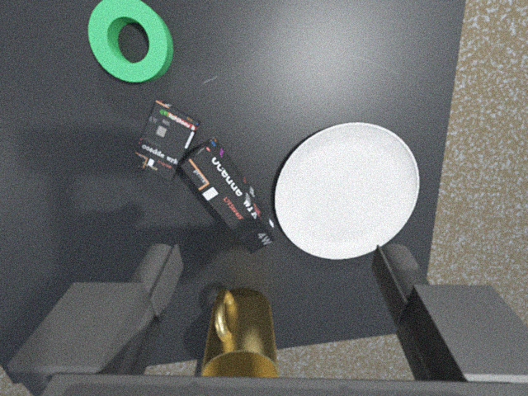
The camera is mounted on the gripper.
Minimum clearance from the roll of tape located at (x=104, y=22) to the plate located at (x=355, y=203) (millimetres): 132 millimeters
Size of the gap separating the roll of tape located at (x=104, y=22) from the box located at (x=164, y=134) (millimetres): 17 millimeters
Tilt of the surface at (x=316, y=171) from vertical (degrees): 90°
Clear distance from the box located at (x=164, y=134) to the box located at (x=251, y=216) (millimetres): 5 millimeters
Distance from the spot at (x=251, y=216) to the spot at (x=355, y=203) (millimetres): 125 millimeters
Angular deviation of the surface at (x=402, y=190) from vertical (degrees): 68°
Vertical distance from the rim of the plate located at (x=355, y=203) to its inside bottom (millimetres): 10 millimeters
